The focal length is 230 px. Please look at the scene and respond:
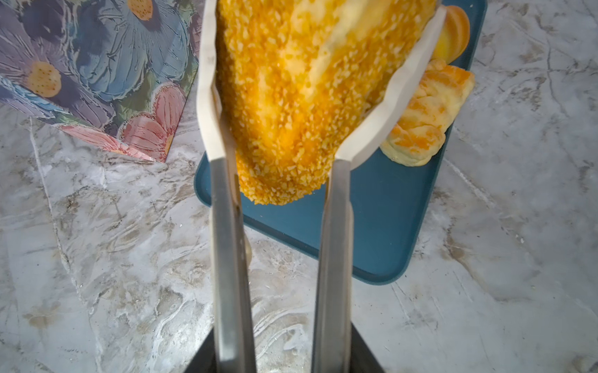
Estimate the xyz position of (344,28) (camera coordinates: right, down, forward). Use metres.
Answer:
(0.014, -0.047, 0.076)

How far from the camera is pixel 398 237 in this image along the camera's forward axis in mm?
263

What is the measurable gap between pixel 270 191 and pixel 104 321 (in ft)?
1.069

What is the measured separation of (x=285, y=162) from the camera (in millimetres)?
98

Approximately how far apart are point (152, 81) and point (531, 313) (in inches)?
18.35

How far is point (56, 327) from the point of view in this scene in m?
0.280

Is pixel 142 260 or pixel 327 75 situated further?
pixel 142 260

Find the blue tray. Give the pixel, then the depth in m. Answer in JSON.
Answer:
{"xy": [388, 218], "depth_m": 0.268}

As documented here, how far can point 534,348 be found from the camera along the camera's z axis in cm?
23.2

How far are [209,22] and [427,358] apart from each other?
0.308 metres

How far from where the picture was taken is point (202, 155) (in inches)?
12.55

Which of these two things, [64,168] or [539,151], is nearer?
[539,151]

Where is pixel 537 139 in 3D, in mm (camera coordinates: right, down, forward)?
(262, -48, 279)

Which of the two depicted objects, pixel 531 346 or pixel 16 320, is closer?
pixel 531 346

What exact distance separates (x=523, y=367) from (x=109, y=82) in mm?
474

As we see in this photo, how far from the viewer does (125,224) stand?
1.000 feet

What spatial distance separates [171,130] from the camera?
324 mm

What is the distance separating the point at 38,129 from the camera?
0.363 m

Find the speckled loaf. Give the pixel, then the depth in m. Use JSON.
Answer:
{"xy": [280, 109], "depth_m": 0.088}
